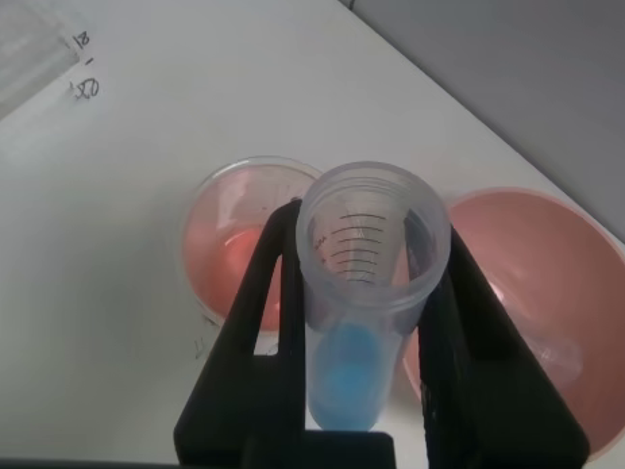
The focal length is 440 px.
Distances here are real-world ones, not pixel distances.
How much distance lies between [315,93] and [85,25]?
0.17 meters

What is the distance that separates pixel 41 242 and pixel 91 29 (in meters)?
0.16

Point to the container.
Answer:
[246,241]

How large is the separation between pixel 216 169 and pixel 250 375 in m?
0.24

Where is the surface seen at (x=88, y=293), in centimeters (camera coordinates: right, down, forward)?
(-13.6, 3.6, 26.8)

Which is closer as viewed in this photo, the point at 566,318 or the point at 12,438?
the point at 12,438

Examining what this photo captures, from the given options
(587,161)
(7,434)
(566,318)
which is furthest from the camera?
(587,161)

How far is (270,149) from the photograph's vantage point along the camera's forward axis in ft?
1.02

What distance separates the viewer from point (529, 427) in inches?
2.55

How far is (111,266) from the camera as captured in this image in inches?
10.79

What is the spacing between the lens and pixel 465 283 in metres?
0.09

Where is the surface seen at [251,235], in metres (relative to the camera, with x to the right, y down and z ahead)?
(-0.040, 0.001, 0.289)

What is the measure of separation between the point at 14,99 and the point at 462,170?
31.6 cm

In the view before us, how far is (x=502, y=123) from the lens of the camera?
0.33m

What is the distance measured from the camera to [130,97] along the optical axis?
0.31 m

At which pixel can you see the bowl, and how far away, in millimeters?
(567, 302), 275 millimeters

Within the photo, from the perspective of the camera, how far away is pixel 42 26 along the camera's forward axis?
1.007 ft

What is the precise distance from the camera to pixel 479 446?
0.06 m

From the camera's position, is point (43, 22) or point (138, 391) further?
point (43, 22)
